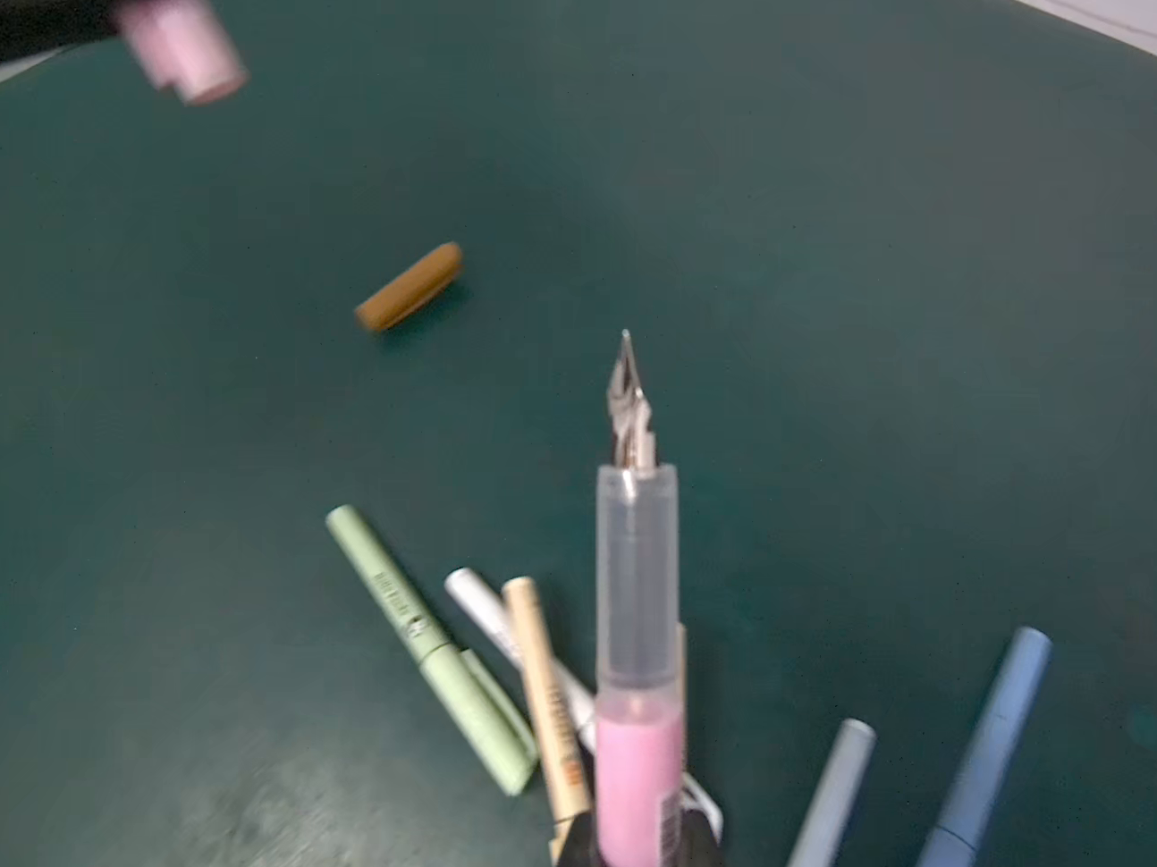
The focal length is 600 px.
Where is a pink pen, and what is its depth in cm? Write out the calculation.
Position in the image: (637, 840)
Opposite edges: (598, 694), (679, 695)
Size in pixels = √((679 - 598)² + (695 - 694)²) = 81 px
True size ≈ 1.0 cm
Distance = focal length × true size / size in pixels = 600 × 1.0 / 81 = 7.4 cm
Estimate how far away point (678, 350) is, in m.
0.300
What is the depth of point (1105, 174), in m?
0.344
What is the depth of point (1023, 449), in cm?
27.1
